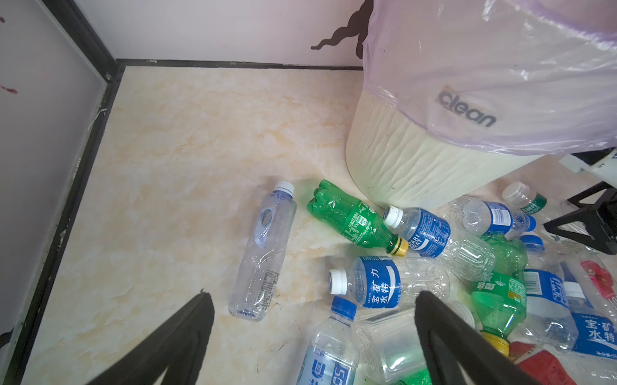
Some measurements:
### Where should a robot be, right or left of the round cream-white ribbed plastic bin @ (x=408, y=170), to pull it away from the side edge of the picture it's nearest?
left

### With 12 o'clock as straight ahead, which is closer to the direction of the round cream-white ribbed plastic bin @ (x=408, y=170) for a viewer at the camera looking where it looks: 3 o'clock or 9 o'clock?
3 o'clock

